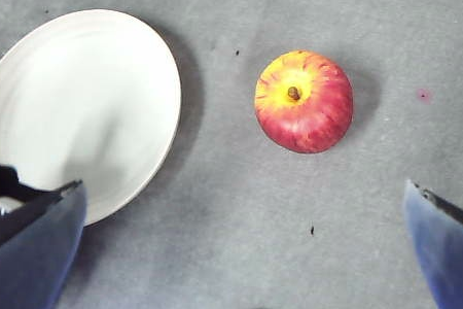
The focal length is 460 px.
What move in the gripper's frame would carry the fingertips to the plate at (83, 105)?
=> 0.158 m to the left, 0.084 m down, 0.283 m forward
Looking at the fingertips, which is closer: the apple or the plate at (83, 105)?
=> the apple
